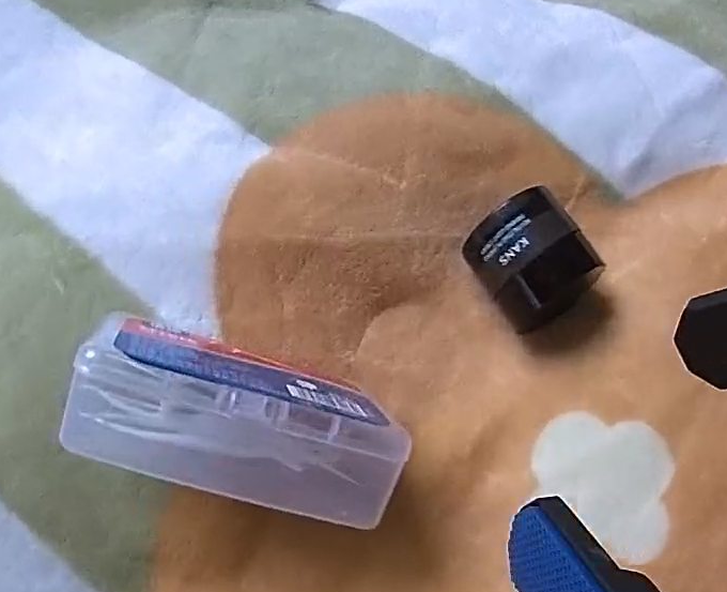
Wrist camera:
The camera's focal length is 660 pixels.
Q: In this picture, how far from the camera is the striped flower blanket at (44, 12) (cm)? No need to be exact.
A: Around 25 centimetres
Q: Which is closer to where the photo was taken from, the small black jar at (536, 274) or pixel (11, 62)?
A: The small black jar at (536, 274)
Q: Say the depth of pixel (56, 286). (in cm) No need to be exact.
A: Around 20 centimetres
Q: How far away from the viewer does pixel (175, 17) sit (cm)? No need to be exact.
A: Around 25 centimetres
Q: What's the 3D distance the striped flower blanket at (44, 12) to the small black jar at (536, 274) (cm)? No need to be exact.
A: Around 23 centimetres
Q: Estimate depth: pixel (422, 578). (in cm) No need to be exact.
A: Around 18 centimetres
